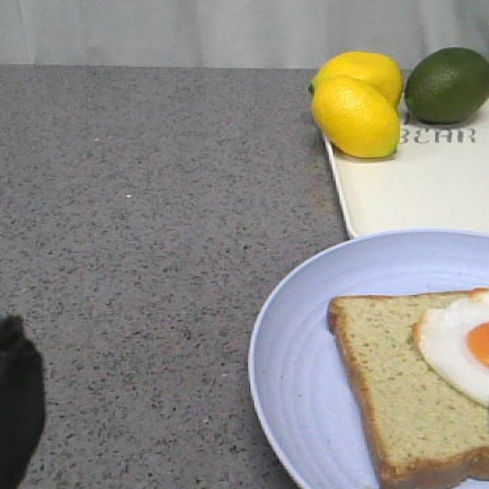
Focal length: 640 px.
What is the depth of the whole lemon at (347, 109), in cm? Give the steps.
Actual span: about 8.4 cm
Opposite edges: (320, 81), (391, 153)
Span in the image = sqrt((391 - 320)^2 + (153 - 81)^2) = 101 px
Depth = focal length * actual span / span in the image = 640 * 8.4 / 101 = 53.2 cm
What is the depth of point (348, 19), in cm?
70.0
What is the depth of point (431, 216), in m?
0.471
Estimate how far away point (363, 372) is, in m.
0.311
